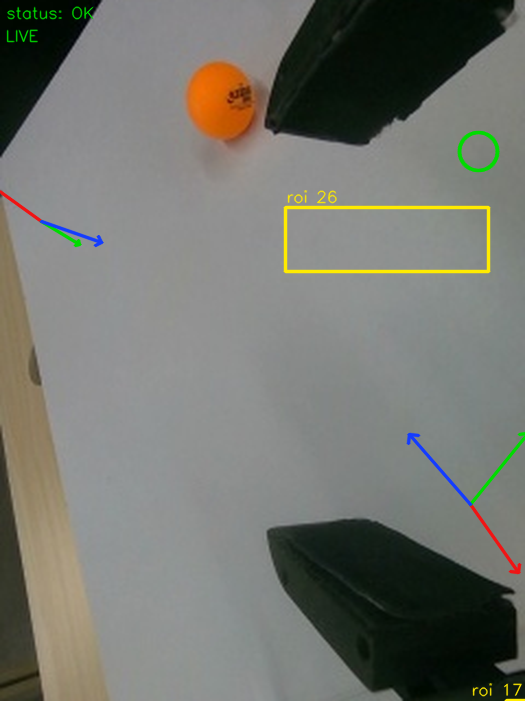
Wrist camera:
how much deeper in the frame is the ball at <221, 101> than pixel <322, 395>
Approximately 4.6cm.
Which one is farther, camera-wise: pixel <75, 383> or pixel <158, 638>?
Pixel <75, 383>.
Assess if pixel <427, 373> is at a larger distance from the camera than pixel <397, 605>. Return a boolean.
True
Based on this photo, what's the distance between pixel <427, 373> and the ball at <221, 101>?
Approximately 18.8cm.
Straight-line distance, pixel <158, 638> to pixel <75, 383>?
Approximately 18.3cm.
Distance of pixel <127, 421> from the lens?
Approximately 30.5cm.
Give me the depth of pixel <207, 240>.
Approximately 29.8cm.
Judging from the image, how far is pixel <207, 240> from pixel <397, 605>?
Approximately 26.1cm.
